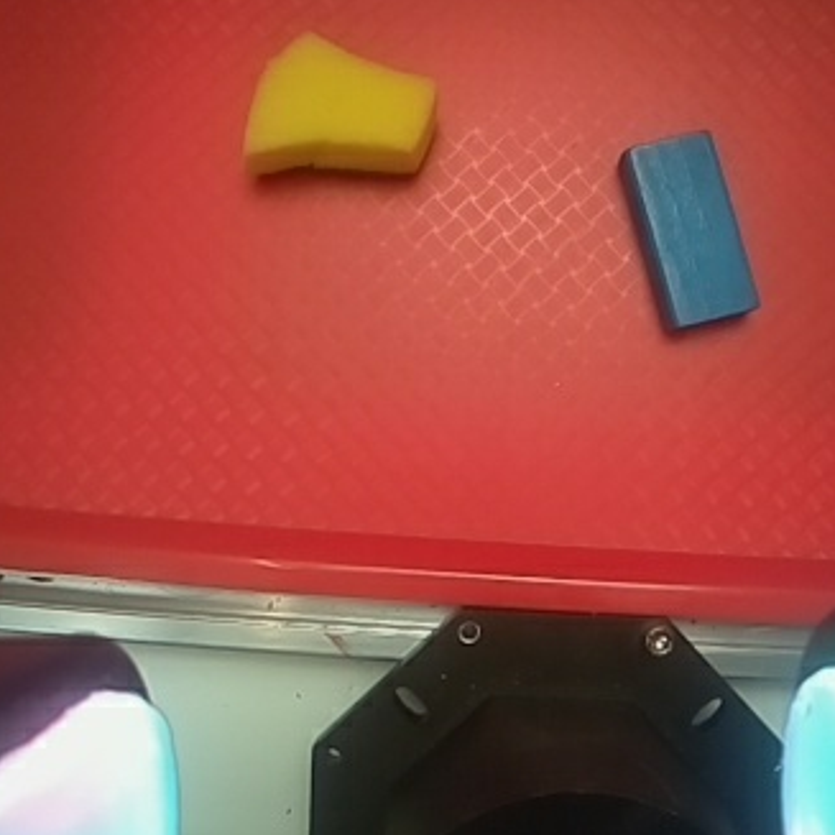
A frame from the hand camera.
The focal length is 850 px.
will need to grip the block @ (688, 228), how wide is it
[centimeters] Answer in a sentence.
The block @ (688, 228) has a width of 3.2 cm.
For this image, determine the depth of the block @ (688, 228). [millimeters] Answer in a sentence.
The depth of the block @ (688, 228) is 271 mm.
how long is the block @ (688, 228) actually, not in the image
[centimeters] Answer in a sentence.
The real-world length of the block @ (688, 228) comes to approximately 6.2 cm.
